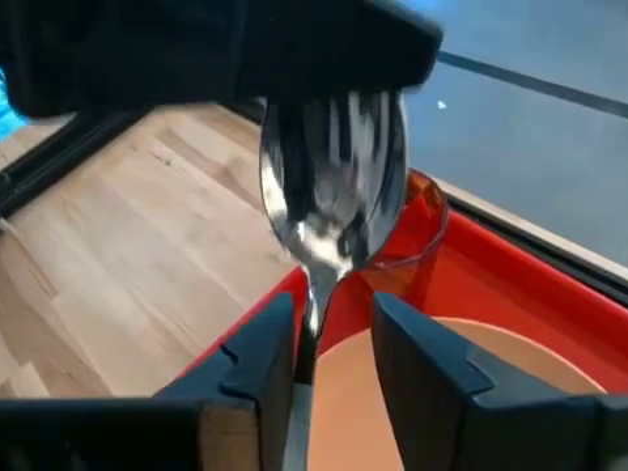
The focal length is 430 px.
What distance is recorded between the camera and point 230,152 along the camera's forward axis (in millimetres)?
532

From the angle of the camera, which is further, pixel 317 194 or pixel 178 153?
pixel 178 153

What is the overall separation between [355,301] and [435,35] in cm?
31.3

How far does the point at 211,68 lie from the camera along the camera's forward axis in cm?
8.8

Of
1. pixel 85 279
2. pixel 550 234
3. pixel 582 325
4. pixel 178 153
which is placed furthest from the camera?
pixel 178 153

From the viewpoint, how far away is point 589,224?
4.448 ft

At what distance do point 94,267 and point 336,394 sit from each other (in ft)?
1.028

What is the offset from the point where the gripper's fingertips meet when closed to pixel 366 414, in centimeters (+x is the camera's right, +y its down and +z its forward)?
(3.2, 11.2, 20.3)

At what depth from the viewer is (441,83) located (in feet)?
6.179

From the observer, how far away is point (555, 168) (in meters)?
1.505

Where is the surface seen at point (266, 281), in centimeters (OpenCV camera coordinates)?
(-4.7, 4.5, 41.1)

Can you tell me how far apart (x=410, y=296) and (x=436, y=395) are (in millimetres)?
262

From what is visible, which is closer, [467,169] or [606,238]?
[606,238]

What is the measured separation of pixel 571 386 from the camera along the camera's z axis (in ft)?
0.922

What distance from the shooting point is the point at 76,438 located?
0.112 ft

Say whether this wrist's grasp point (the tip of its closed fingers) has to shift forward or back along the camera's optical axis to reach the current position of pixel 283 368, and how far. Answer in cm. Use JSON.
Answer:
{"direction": "back", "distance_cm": 3.4}

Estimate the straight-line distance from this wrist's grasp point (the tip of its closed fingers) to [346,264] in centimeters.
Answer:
1.8

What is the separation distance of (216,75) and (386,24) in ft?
0.118

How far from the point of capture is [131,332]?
40.5cm

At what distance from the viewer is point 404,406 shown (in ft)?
0.272

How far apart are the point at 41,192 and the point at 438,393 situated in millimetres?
628

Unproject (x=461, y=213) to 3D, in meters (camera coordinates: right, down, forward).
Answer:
(0.133, -0.020, 0.392)

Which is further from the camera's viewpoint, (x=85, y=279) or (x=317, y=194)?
(x=85, y=279)

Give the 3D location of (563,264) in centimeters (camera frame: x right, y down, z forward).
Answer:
(20.1, 2.4, 35.0)

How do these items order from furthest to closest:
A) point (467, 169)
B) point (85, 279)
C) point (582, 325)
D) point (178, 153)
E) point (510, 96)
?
point (510, 96), point (467, 169), point (178, 153), point (85, 279), point (582, 325)

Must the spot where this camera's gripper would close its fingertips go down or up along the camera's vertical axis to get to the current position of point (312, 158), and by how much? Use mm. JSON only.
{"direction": "up", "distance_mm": 36}

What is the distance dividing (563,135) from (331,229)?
1783mm
